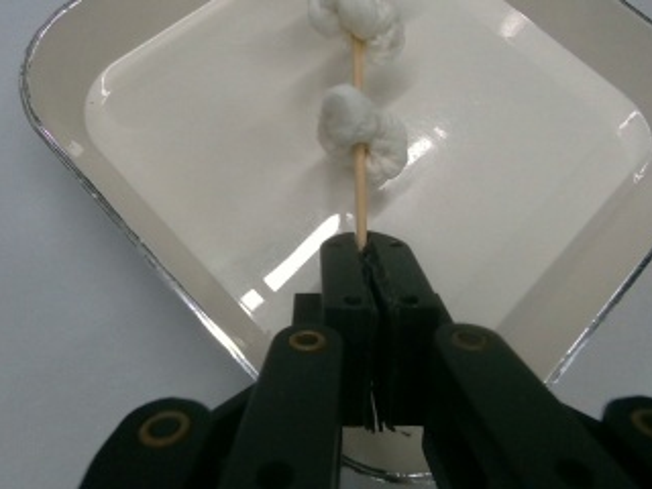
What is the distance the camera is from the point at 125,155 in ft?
0.388

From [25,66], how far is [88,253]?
49mm

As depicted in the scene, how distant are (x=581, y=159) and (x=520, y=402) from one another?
10.2 centimetres

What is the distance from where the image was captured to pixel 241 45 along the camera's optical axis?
13.5cm

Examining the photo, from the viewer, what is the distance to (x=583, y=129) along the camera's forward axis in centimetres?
13.8

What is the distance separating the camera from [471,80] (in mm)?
140

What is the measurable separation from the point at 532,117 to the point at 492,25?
1.43 inches

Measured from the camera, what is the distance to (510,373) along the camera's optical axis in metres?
0.064

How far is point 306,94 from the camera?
0.131m

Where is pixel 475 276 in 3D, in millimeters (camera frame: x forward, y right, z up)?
(118, 40, -8)

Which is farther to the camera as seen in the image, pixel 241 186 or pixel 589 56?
pixel 589 56

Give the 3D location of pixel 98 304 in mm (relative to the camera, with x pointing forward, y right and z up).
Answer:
(107, -56, -15)

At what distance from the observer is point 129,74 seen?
5.01 inches

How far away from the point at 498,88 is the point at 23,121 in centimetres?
14.2

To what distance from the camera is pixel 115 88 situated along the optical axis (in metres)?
0.125

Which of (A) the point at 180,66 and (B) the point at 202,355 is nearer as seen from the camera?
(B) the point at 202,355
